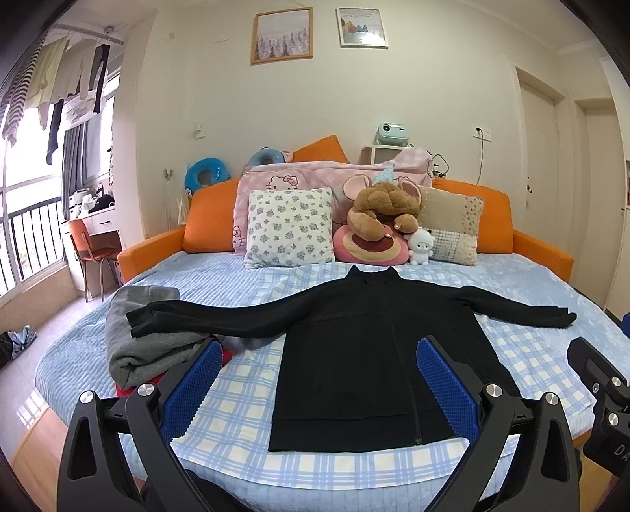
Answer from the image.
(1) which of the surface at (x=462, y=220) and the surface at (x=245, y=244) does the camera see from farther away
Solution: The surface at (x=245, y=244).
(2) What's the depth of the surface at (x=360, y=164) in this frame?
Solution: Roughly 140.5 cm.
(3) Depth check: is the surface at (x=228, y=438) in front of the surface at (x=301, y=197) from the camera's point of view?
Solution: Yes.
(4) the surface at (x=522, y=311) or the surface at (x=226, y=134) nearer to camera
Solution: The surface at (x=522, y=311).
(5) What's the as-the-crow-flies distance from the surface at (x=522, y=311) to the surface at (x=301, y=197)?
Solution: Roughly 100.4 cm.
